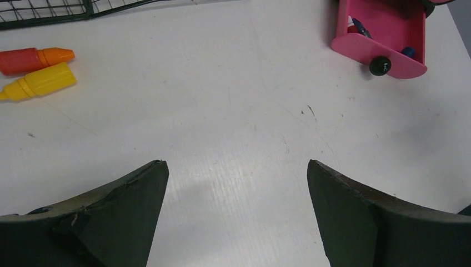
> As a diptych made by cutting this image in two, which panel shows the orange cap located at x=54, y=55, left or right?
Left.
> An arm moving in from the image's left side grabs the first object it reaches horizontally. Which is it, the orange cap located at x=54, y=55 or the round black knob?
The orange cap.
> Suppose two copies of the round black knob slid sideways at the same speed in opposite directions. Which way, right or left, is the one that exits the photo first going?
Right.
